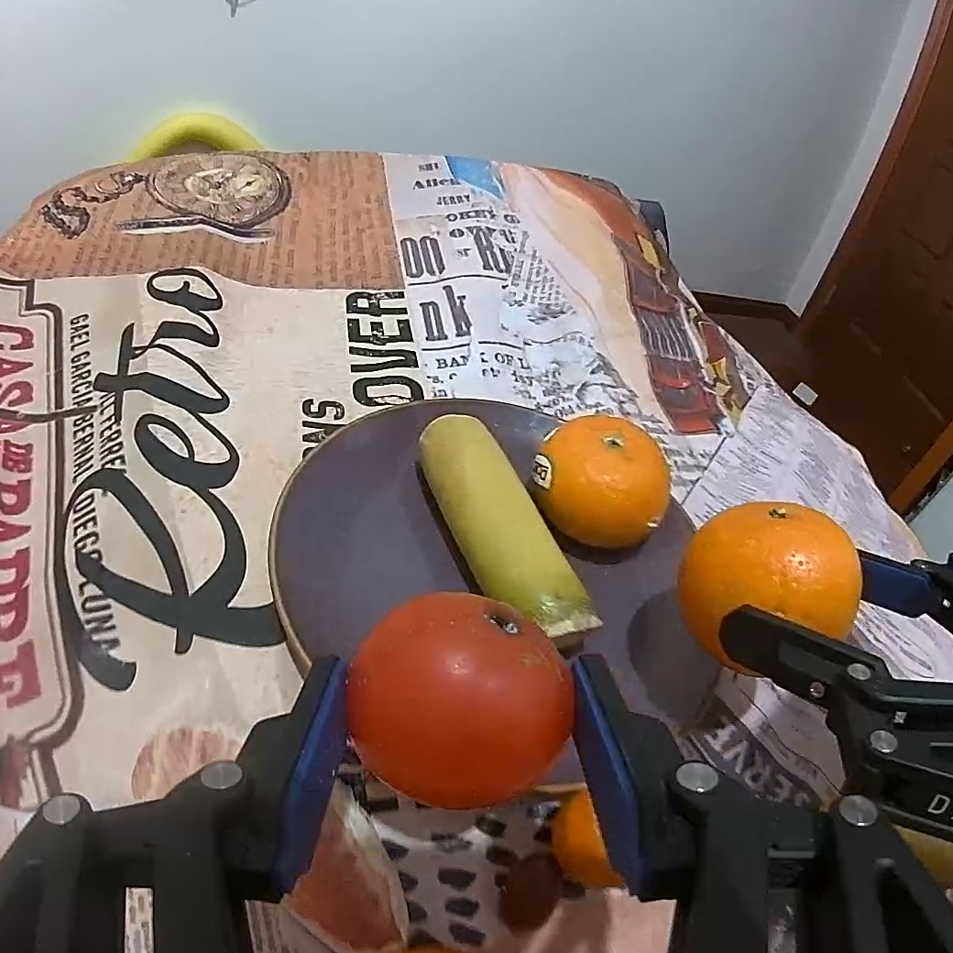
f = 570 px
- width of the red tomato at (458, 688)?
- Approx. 1.8 inches
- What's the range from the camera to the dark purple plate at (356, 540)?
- Approx. 9.0 inches
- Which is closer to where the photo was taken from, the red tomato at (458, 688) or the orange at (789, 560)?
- The red tomato
